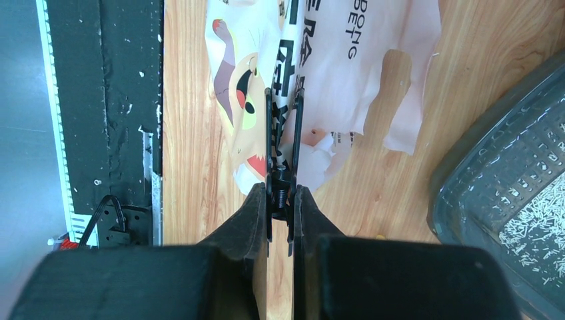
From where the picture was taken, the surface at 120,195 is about 36.1 cm away.
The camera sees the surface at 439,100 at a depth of 29.6 cm.
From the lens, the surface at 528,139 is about 23.0 cm away.
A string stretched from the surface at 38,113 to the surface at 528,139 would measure 49.4 cm.
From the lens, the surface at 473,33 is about 27.3 cm away.
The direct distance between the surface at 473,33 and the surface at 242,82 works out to 23.3 cm.
